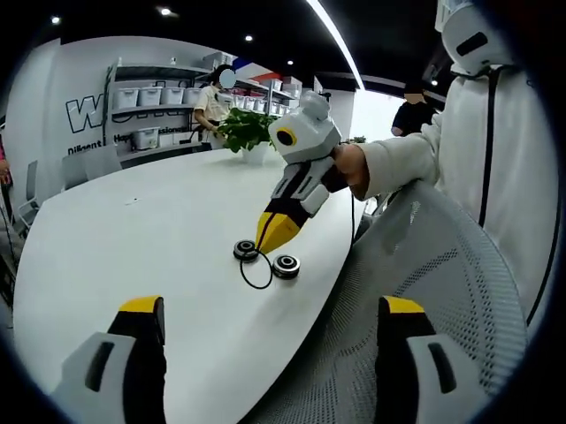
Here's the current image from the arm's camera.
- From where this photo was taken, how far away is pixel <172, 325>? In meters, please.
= 0.17
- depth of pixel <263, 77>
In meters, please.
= 3.41
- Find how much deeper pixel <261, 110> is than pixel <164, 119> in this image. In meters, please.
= 0.98
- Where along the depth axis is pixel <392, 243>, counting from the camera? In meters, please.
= 0.25
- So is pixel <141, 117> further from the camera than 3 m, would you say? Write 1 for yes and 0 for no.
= 0
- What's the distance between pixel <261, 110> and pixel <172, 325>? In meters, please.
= 3.61
